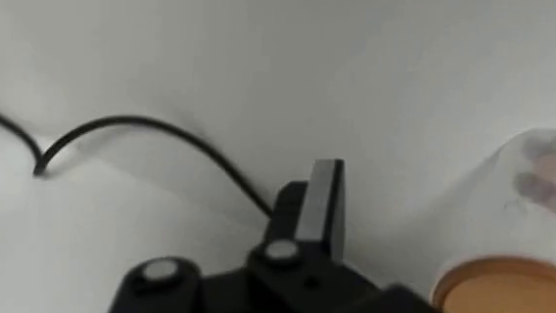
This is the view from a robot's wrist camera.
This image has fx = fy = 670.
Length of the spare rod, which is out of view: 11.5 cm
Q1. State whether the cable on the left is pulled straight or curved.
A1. The cable is curved, with a sharp bend near the left edge.

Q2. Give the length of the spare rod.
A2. The spare rod is 11.5 cm long.

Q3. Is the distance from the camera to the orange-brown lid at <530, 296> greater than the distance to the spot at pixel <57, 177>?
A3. no

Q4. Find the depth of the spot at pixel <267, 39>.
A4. 18.6 in

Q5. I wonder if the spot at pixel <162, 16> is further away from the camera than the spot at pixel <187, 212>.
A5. no

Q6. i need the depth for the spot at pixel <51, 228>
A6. 21.6 in

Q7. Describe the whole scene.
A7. A black gripper with a grey flat piece reaches in from the bottom edge, in front of a plain whitish-grey background. A dark cable curves across the left side. At the lower right is a pale, whitish object with a round orange-brown part, partly cut off by the edge of the photo.

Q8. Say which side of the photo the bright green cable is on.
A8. The cable is on the left, but it's black, not green.

